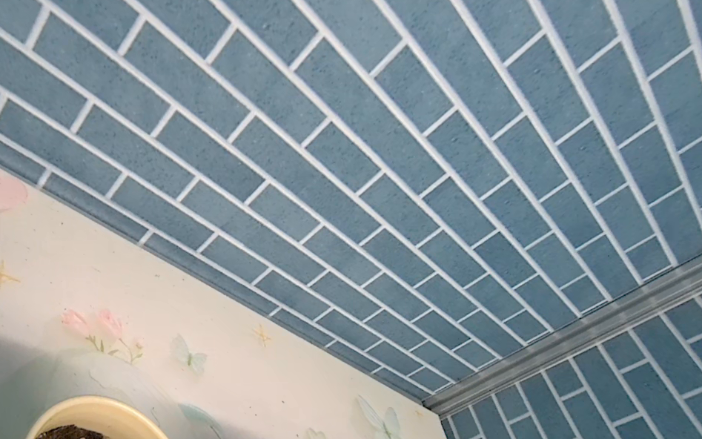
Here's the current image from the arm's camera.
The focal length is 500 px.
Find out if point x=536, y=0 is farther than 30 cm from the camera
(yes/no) Yes
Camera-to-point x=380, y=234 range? Roughly 64.3 cm
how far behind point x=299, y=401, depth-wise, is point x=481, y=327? Roughly 23.1 cm
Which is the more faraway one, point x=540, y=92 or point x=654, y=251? Point x=654, y=251
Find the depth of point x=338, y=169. Roughly 56.3 cm
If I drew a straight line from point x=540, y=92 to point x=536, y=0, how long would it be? Roughly 8.8 cm
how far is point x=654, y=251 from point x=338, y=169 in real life Roughly 46.9 cm
